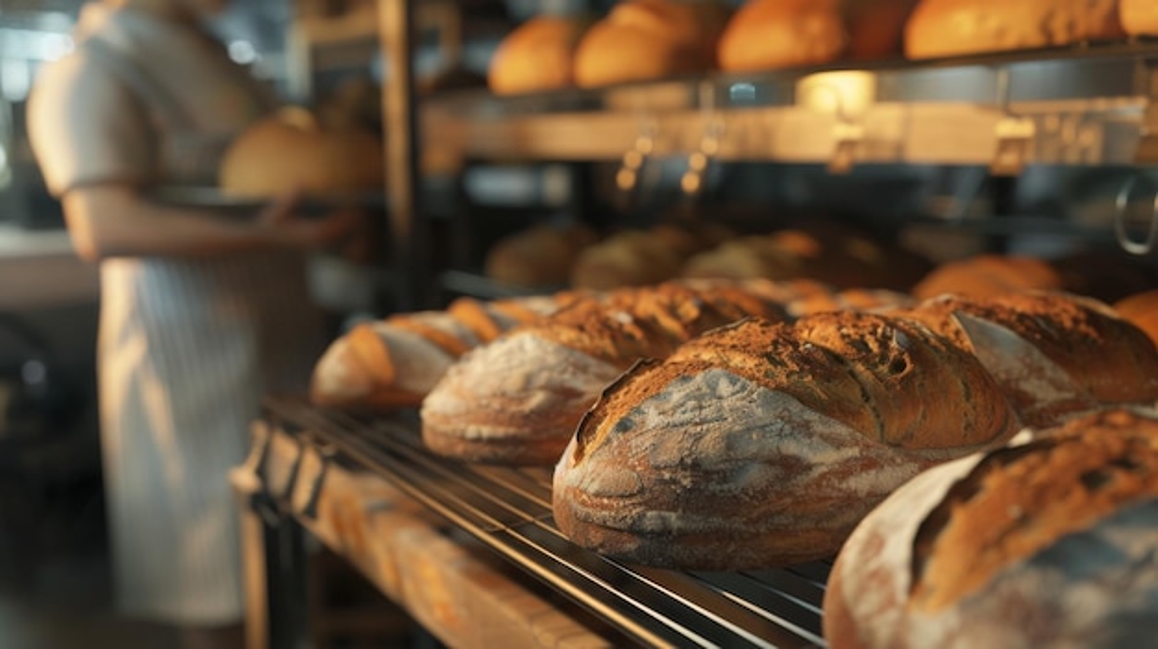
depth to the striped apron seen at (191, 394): 271.7 cm.
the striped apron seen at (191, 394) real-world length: 85.0 cm.
